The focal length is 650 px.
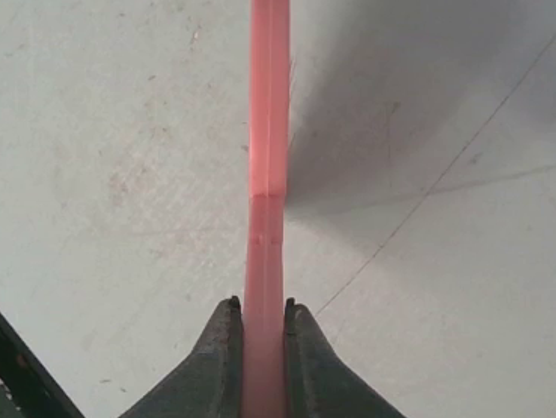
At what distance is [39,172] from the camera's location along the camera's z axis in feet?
1.130

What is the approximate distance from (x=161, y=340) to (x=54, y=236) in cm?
8.2

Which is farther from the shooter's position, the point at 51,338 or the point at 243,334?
the point at 51,338

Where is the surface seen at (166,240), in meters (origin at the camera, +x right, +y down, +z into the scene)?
(-0.054, 0.016, 0.316)

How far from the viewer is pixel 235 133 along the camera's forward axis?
300mm

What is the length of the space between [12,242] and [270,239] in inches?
9.53

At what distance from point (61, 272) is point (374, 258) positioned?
6.67 inches

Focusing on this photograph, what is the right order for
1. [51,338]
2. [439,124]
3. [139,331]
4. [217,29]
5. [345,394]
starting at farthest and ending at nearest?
[51,338], [139,331], [217,29], [439,124], [345,394]

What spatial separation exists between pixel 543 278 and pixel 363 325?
2.97 inches

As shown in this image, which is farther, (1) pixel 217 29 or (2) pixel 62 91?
(2) pixel 62 91

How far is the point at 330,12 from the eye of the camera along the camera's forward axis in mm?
281

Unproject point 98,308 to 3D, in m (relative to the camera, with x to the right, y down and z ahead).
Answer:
(-0.093, 0.052, 0.333)

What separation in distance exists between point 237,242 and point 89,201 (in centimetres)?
8.6

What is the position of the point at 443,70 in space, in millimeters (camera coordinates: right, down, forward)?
(66, -55, 264)

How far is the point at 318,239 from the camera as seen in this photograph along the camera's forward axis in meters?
0.287

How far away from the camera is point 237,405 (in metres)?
0.100

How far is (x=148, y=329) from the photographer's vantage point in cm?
32.2

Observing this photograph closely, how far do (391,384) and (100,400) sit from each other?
15.6 centimetres

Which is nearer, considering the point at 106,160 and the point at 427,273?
the point at 427,273

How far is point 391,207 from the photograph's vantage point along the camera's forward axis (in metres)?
0.274

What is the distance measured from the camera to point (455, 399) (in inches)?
10.47

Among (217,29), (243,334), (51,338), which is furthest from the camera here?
(51,338)

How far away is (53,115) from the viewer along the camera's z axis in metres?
0.339
